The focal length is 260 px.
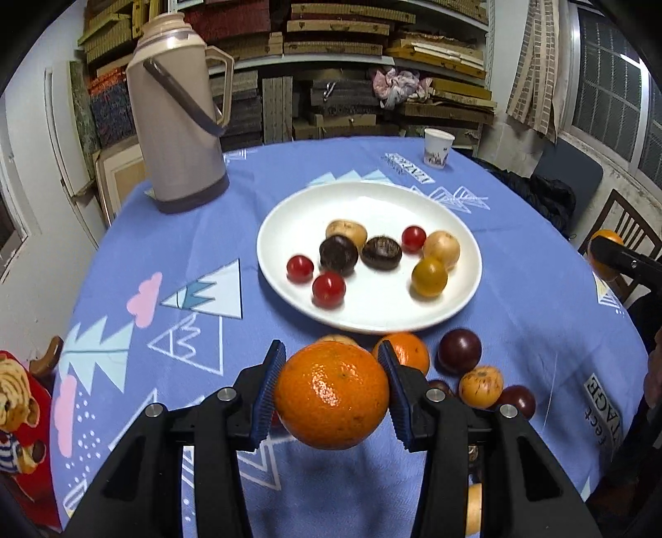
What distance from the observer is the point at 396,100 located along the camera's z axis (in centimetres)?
108.4

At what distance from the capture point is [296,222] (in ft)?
1.069

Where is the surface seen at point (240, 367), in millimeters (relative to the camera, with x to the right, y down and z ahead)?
(-81, 76, 207)

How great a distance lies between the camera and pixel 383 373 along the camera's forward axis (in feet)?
0.307

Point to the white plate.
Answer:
(368, 195)

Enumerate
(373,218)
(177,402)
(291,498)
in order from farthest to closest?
(373,218), (177,402), (291,498)

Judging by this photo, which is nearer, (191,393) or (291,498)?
(291,498)

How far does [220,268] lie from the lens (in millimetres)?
291

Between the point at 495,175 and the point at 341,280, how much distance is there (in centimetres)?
137.8

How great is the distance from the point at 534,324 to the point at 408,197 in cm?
24.8

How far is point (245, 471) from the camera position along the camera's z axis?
0.475 feet

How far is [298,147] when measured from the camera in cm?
57.7

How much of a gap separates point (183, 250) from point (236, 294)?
0.132 meters

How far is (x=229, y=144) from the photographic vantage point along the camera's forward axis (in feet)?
3.860

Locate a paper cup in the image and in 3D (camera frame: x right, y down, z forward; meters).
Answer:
[437,147], at (0.239, -0.304, 0.483)

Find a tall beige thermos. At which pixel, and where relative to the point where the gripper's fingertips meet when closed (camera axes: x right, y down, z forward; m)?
(178, 112), offset (-0.236, -0.295, 0.143)

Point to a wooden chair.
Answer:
[621,224]

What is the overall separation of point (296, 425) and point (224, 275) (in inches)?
9.54

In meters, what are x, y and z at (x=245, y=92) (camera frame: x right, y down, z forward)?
(-0.446, -0.969, 0.981)

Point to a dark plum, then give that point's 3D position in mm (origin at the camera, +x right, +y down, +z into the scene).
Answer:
(459,352), at (104, 58, 185)

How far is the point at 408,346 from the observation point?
179 millimetres

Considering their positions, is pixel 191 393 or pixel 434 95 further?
pixel 434 95
